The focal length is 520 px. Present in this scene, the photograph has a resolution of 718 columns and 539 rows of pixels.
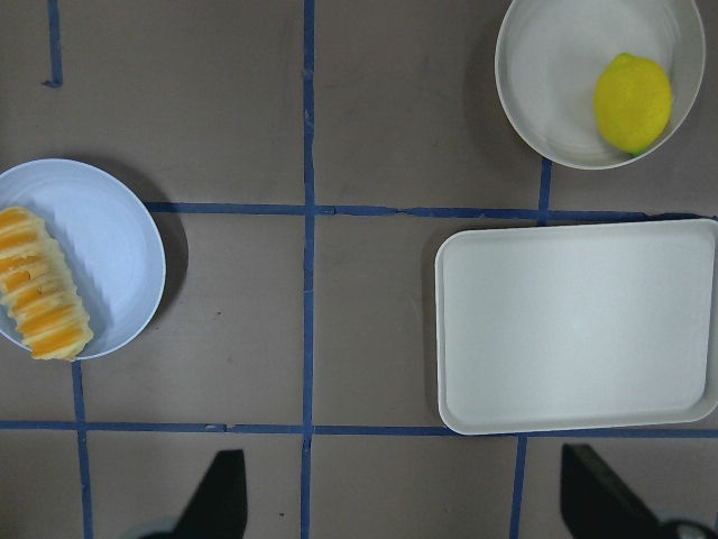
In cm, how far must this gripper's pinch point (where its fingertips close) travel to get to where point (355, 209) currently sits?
38.5

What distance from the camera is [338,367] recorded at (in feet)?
1.820

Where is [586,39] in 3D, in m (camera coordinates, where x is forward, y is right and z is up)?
(0.497, 0.212, 0.217)

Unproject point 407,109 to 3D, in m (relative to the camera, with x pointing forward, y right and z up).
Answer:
(0.509, 0.041, 0.154)

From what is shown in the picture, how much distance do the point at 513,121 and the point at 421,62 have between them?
4.17 inches

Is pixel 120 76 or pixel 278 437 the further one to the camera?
pixel 278 437

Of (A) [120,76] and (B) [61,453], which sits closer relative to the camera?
(A) [120,76]

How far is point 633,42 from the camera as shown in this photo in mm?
498

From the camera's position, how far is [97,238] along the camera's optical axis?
0.523 metres

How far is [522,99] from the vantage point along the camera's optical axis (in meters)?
0.502

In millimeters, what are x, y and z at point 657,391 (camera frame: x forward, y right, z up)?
(564, 319, -137)

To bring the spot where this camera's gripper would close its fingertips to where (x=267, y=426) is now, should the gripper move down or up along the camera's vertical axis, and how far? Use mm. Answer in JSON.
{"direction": "down", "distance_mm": 115}

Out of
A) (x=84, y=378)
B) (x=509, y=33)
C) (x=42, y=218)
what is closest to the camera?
(x=509, y=33)

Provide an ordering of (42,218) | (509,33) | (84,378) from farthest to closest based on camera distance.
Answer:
(84,378), (42,218), (509,33)

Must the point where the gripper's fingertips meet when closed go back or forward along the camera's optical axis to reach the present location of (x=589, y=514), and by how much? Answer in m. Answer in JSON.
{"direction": "back", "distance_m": 0.032}

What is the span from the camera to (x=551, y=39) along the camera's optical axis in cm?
49.7

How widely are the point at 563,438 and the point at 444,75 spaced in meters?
0.407

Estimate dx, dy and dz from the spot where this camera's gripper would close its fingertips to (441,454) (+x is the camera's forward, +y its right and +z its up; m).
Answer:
(0.414, 0.073, -0.148)

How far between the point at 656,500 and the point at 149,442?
1.882 ft

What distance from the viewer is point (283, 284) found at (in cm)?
53.8

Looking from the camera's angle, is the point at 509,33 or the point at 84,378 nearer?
the point at 509,33

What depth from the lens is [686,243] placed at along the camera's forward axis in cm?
53.5

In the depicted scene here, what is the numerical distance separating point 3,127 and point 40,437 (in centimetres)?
32.9

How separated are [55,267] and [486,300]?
1.409 feet

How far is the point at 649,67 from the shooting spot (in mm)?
450

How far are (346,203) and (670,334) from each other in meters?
0.372

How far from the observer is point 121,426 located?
0.563 metres
